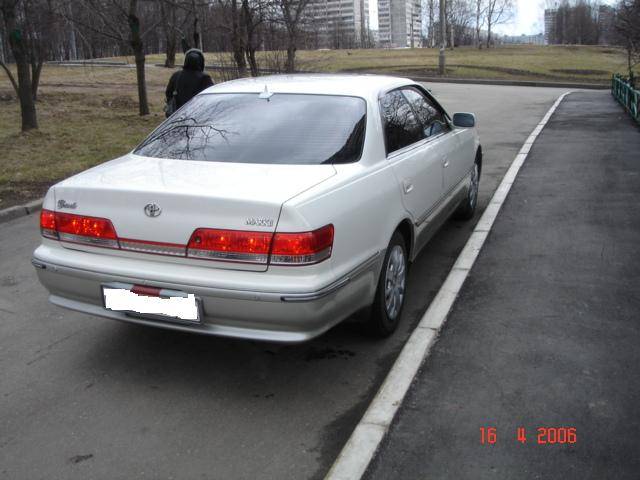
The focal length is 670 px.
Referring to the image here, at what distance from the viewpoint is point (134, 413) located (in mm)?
3441

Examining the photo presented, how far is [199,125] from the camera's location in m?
4.56

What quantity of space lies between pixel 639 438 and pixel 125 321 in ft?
8.65

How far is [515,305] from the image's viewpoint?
4789mm

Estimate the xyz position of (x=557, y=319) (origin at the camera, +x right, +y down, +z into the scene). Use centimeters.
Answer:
(159, 53, 450)

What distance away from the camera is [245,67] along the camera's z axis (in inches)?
699

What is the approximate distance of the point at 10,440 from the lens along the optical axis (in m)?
3.22

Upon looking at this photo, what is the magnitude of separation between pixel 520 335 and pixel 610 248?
2346 millimetres

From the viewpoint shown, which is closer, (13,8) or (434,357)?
(434,357)

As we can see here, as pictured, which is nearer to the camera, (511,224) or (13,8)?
(511,224)

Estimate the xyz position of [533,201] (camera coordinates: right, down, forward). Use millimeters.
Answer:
(2573, -464, 8117)

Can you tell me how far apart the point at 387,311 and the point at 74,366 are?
1.91 metres

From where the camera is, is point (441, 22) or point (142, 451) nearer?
point (142, 451)

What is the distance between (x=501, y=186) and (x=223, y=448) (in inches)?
267

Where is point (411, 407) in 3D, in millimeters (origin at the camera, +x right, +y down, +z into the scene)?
(464, 849, 3414)

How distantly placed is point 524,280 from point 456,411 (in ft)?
7.32

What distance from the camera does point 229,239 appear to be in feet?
11.0

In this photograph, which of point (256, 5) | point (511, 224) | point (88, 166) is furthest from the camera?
point (256, 5)

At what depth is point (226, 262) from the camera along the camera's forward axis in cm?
336

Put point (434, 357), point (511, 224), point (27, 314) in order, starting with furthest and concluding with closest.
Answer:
1. point (511, 224)
2. point (27, 314)
3. point (434, 357)

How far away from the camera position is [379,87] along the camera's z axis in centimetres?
476

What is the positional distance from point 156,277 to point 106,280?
0.33m

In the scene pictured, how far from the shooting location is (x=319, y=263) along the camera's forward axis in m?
3.37
